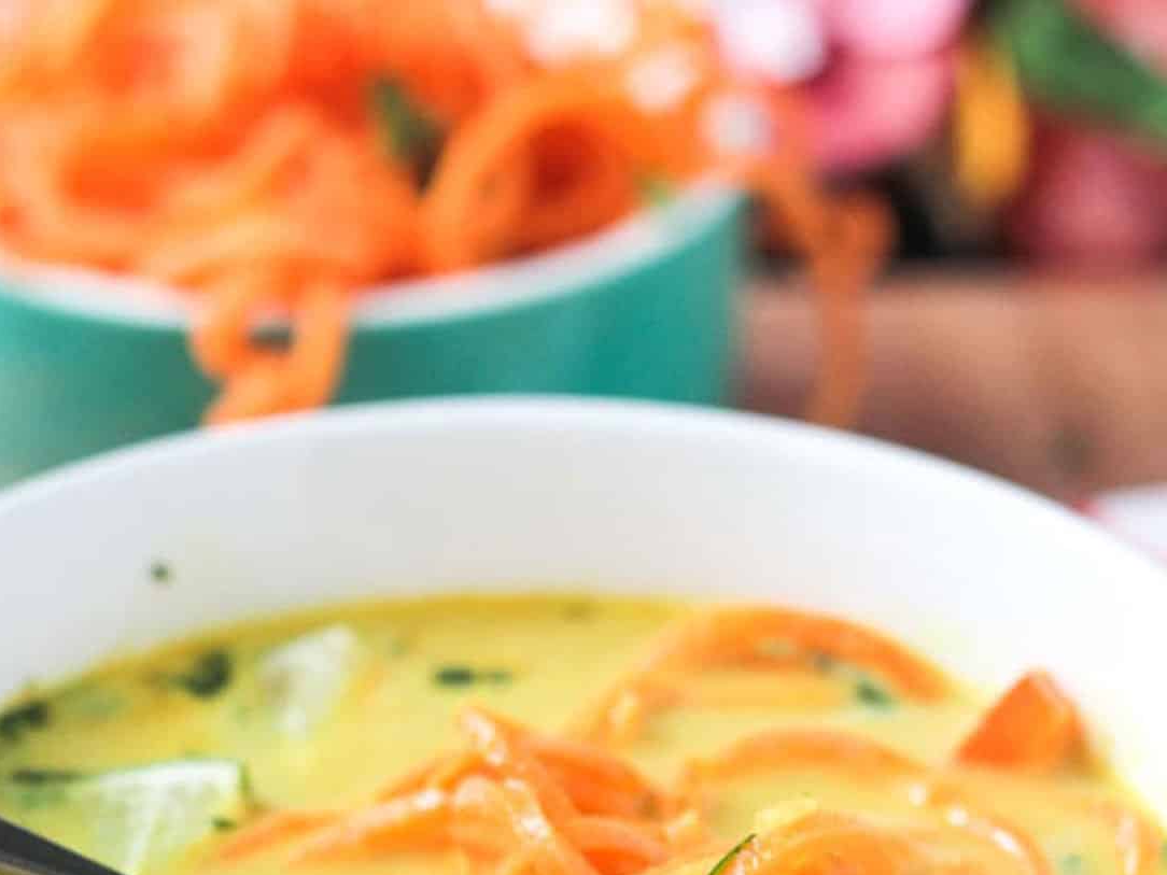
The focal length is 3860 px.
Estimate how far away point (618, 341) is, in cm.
56.1
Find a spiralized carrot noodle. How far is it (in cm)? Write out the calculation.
Location: (748, 649)
Edge pixels: (575, 719), (934, 666)
Span in the image = √((934 − 575)² + (719 − 666)²) = 363 px
True span ≈ 4.4 cm
Distance = focal length × true span ÷ span in the image = 3860 × 4.4 ÷ 363 = 46.8 cm
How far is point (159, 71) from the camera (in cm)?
58.4
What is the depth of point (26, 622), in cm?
45.8
